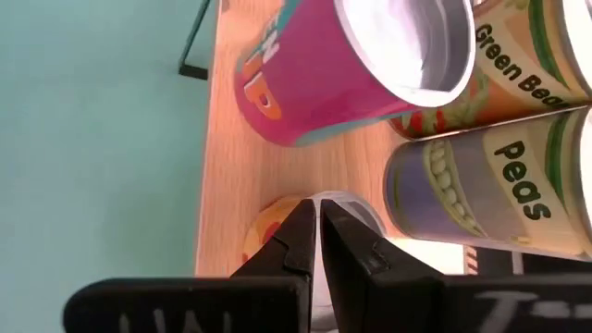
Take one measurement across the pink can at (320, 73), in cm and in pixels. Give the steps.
Physical span ≈ 9.8 cm
Endpoints: (236, 73), (471, 73)
Apparent span = 471 − 236 = 235 px
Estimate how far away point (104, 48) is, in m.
0.25
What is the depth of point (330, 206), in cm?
9.8
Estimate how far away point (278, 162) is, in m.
0.16
